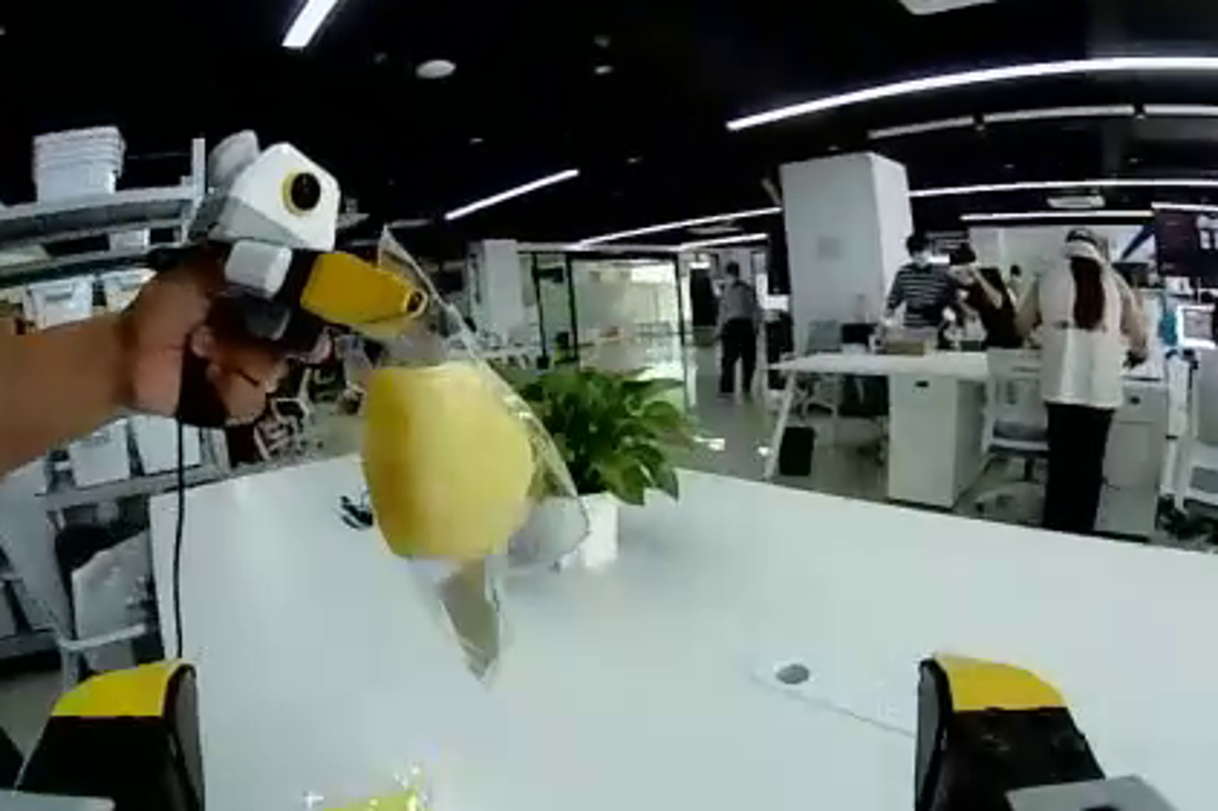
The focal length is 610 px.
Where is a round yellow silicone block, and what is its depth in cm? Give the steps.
Position in the image: (448, 460)
Opposite edges: (448, 365), (448, 558)
Apparent size = 558 - 365 = 193 px
Physical size ≈ 6.9 cm
Distance from the camera = focal length · physical size / apparent size = 610 · 6.9 / 193 = 21.8 cm
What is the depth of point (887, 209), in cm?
500.0
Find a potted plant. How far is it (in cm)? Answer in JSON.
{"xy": [616, 422], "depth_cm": 89.5}
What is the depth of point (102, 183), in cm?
189.7
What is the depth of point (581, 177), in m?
5.748
